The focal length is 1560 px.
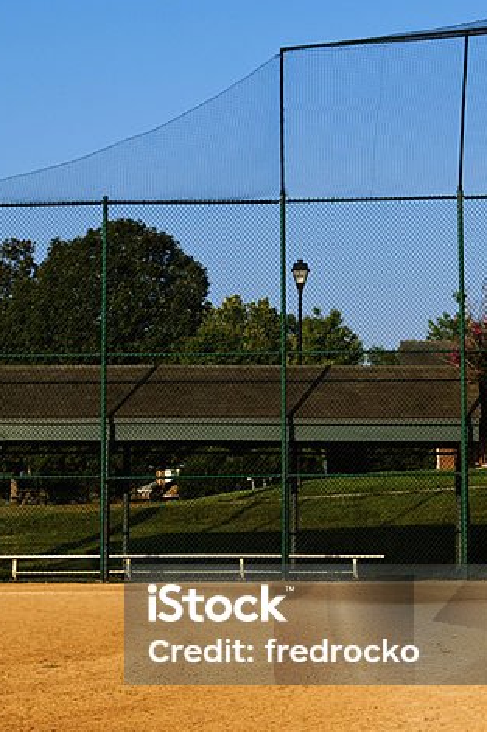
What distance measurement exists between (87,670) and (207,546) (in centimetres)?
1363

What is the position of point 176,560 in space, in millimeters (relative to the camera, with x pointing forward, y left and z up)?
(19617, 841, -2445)

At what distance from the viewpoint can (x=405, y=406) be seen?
1945cm

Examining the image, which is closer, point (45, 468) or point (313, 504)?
point (45, 468)

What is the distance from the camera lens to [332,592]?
601 inches

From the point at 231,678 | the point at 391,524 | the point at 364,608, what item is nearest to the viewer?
the point at 231,678

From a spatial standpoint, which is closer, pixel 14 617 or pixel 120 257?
pixel 14 617

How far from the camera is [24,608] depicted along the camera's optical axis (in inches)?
628

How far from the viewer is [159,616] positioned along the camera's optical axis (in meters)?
14.3

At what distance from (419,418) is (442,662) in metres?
8.02

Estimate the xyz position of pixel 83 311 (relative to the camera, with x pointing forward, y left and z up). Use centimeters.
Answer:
(2030, 209, 71)

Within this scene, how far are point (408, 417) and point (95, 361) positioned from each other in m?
4.11

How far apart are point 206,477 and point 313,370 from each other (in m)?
2.25

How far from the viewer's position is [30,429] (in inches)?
770

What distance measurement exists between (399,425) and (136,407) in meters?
3.31

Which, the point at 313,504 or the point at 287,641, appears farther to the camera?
the point at 313,504

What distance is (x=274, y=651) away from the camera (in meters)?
12.2

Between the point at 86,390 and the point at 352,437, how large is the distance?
11.3 ft

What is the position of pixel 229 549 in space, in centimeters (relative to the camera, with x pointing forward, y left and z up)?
(2500, 22, -294)

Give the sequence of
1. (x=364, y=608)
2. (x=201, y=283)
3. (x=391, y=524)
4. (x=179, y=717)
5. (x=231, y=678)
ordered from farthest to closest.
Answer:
1. (x=391, y=524)
2. (x=201, y=283)
3. (x=364, y=608)
4. (x=231, y=678)
5. (x=179, y=717)

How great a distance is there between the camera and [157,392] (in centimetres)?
1983

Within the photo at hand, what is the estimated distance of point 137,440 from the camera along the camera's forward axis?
19.7m

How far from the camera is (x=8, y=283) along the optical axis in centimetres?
2065
